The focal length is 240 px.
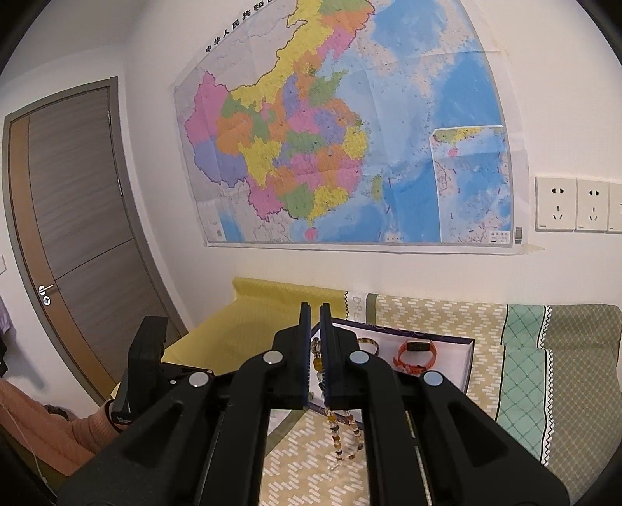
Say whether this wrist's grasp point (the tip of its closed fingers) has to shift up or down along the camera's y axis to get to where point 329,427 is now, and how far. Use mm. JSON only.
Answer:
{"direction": "down", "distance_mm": 212}

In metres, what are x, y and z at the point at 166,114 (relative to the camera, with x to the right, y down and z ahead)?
(-0.588, -0.547, 0.711)

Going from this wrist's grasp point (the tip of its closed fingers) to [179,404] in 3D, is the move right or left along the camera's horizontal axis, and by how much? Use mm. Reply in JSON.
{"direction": "left", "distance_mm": 41}

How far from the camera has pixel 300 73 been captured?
379 mm

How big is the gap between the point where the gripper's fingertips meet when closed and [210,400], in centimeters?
7.8

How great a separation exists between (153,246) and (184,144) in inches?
34.90

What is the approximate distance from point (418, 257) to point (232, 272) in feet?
2.05

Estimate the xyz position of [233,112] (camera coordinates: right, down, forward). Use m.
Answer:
(-0.205, -0.353, 0.516)

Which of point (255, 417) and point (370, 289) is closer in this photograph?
point (255, 417)

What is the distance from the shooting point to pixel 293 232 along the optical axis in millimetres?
563

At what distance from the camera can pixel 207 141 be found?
2.038 ft

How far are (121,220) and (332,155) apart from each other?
139.7cm

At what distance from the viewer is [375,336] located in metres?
0.41

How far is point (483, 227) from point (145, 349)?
0.47 metres

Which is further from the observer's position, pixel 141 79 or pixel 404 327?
pixel 141 79

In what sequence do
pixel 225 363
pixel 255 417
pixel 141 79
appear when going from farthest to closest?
pixel 141 79
pixel 225 363
pixel 255 417

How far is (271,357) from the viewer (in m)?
0.08

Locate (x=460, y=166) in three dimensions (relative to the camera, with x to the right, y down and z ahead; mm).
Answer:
(229, -131, 306)

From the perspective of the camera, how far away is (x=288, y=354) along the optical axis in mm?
83

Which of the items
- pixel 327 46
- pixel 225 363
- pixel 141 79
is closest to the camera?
pixel 327 46

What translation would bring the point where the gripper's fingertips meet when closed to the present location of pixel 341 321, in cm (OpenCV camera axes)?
(5.4, 10.2, 32.6)

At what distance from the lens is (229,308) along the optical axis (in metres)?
0.66

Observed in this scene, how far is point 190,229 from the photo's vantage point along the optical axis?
0.90 meters

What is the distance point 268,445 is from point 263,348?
0.23m

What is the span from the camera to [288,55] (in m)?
0.37

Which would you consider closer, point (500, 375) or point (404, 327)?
point (500, 375)

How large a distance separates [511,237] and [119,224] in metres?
1.72
